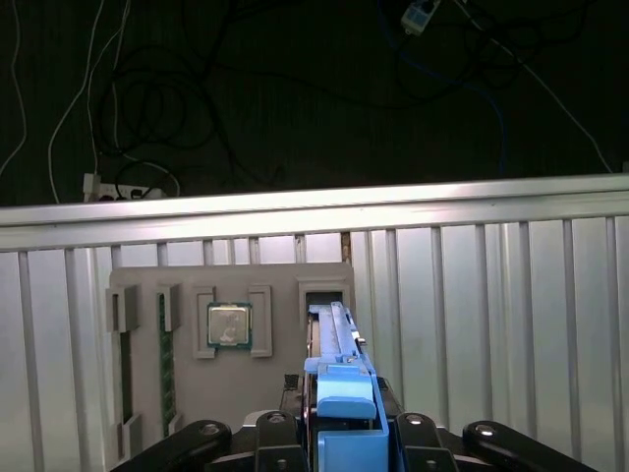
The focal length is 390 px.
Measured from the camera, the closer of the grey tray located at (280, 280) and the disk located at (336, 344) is the disk.
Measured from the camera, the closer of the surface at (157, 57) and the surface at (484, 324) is the surface at (484, 324).
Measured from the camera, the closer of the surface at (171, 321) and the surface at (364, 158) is the surface at (171, 321).
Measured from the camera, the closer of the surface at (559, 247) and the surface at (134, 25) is the surface at (559, 247).
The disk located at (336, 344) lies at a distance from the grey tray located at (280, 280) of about 15.5 centimetres.
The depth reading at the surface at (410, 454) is 9.1 centimetres.
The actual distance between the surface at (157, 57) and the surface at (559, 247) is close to 118.3 centimetres.
